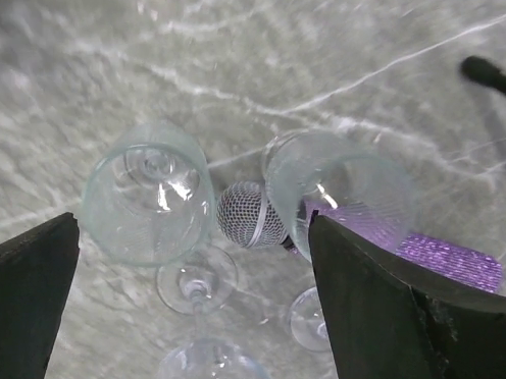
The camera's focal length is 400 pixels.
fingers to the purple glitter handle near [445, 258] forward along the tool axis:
69 millimetres.
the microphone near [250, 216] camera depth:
281 millimetres.
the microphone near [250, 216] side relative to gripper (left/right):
Right.
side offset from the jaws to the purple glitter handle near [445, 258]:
193 millimetres to the right.
